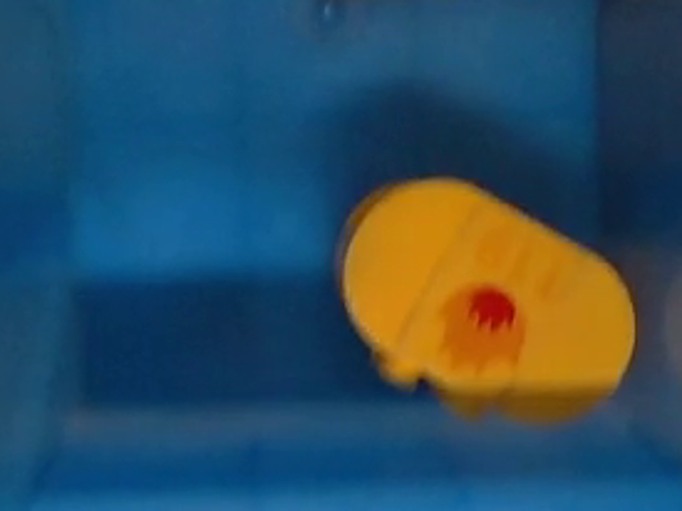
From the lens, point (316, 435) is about 8.1 in away.
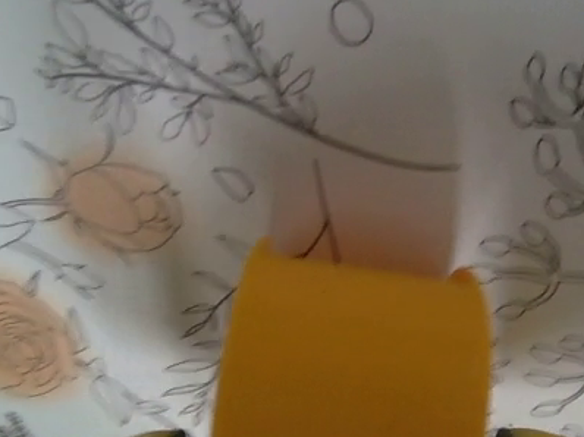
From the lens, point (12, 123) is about 3.7 in away.
